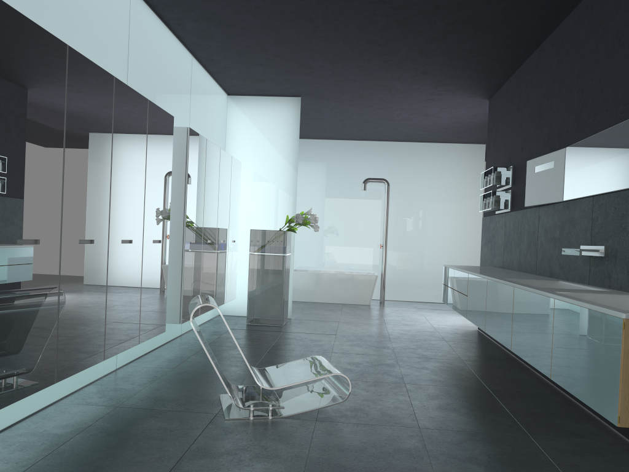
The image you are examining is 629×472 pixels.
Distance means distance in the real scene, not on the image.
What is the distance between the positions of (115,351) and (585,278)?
4.10 m

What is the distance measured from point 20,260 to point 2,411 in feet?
4.00

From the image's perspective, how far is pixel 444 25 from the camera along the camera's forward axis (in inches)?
236

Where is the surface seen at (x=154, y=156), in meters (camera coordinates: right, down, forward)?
(-1.50, -0.86, 5.10)

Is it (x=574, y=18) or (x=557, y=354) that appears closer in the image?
(x=557, y=354)

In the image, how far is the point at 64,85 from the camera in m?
3.52

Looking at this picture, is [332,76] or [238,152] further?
[238,152]

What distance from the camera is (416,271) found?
1290 cm

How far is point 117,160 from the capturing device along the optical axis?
14.2 ft

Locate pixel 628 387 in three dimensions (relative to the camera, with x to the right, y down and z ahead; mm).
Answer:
(1529, 680, 2656)

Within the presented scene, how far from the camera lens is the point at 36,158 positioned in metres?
3.25

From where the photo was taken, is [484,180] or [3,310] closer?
[3,310]

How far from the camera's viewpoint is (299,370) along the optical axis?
4.49m

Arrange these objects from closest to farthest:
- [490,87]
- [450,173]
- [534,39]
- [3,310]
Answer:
[3,310], [534,39], [490,87], [450,173]

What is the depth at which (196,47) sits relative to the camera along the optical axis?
7041 millimetres

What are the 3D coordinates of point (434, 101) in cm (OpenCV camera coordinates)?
(203, -247, 920)

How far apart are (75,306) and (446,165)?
10485 millimetres

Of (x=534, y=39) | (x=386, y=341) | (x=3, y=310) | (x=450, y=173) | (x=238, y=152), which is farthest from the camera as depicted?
(x=450, y=173)

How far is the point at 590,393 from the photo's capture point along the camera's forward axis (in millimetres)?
2978

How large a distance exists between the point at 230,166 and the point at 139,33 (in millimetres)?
2720

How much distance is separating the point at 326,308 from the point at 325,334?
10.0 feet

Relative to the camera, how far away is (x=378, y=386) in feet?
17.1

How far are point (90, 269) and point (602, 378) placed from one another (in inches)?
133
